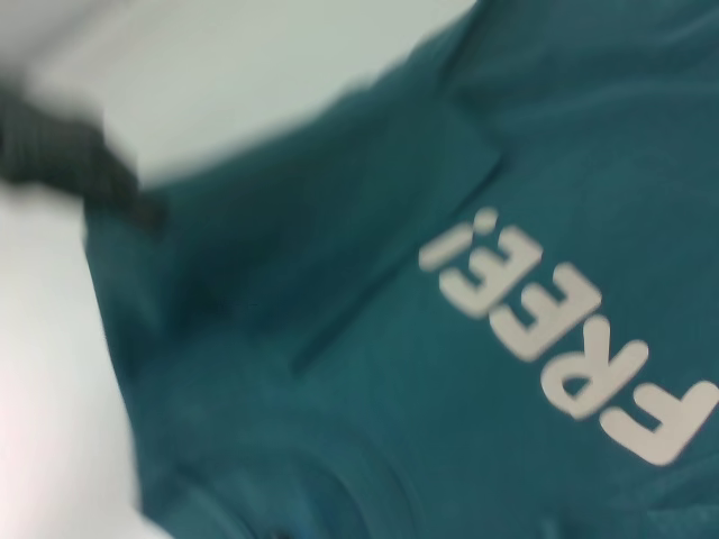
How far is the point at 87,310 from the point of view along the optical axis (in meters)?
0.502

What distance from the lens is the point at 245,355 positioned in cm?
41.5

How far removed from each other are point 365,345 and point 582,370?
0.389 ft

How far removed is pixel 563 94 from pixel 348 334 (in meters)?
0.208

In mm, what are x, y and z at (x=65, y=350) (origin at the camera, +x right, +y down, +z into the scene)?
(-212, 55, 485)

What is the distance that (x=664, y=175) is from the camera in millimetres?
380

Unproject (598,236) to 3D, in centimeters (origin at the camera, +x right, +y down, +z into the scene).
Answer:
(12.6, -2.0, 37.2)

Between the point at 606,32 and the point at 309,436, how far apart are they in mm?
328

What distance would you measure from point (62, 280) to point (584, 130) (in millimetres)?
396

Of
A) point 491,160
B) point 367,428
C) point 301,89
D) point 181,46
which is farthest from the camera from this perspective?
point 181,46

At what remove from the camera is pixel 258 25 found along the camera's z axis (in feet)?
2.086

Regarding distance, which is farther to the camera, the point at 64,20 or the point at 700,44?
the point at 64,20

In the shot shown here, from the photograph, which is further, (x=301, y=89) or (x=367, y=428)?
(x=301, y=89)

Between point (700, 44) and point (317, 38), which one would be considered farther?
point (317, 38)

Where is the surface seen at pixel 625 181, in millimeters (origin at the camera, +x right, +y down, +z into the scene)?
(146, -52, 387)

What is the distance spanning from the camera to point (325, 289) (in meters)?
0.417

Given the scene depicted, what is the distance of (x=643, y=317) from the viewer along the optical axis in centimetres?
33.6

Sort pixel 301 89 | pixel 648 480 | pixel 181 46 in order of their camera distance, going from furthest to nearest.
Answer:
pixel 181 46 > pixel 301 89 > pixel 648 480

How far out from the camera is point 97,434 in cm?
43.3

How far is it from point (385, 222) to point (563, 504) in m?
0.200

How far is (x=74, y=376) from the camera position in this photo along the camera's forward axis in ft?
1.537

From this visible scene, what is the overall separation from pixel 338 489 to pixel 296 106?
1.040ft

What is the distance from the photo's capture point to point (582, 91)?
43.6 cm
